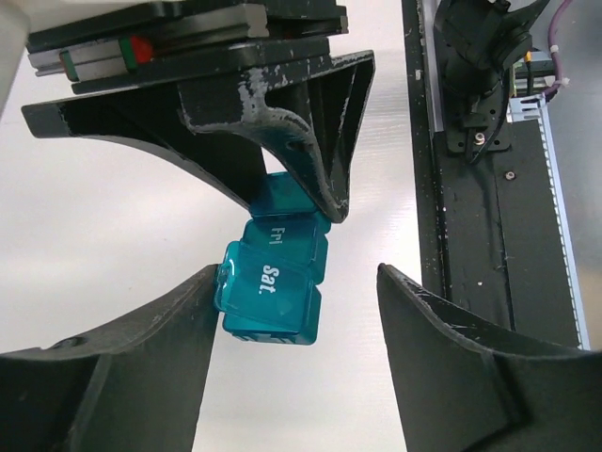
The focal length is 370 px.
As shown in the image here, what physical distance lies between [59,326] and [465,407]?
0.53 metres

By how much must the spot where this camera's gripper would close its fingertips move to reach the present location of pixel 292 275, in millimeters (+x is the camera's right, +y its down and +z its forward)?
(-3, 3, 12)

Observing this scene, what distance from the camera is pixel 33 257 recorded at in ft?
1.62

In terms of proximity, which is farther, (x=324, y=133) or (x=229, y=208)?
(x=229, y=208)

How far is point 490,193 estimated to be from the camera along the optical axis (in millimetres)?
417

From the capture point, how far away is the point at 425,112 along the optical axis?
18.17 inches

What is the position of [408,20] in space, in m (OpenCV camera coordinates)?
(0.143, -0.285, 0.498)

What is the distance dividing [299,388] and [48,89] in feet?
1.89

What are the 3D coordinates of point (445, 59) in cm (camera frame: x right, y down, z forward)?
(17.6, -21.0, 45.4)

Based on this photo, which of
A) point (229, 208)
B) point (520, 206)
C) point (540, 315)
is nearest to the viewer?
point (540, 315)

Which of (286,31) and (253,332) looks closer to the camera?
(286,31)

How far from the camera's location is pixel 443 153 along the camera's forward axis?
438mm

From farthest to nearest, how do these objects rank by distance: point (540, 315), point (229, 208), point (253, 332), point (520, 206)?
point (229, 208), point (520, 206), point (540, 315), point (253, 332)

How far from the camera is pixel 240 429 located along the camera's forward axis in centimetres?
39.8

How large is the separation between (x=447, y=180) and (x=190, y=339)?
15.33 inches

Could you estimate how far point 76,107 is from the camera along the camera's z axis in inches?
4.44

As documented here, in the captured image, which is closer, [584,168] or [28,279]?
[584,168]

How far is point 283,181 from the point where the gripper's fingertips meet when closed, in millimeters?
65

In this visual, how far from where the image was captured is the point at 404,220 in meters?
0.43

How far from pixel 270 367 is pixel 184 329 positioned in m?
0.33

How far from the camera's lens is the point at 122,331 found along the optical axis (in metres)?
0.08

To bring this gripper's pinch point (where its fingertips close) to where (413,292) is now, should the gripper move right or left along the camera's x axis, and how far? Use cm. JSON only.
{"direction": "right", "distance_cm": 3.5}

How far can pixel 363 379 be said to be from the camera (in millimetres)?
392

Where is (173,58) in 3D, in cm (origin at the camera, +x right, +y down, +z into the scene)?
(-3.1, -4.0, 8.7)

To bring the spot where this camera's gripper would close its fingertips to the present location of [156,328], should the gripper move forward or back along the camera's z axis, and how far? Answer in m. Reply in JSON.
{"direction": "back", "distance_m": 0.064}

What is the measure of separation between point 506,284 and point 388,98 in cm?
26.5

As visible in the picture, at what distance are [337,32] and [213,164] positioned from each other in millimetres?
76
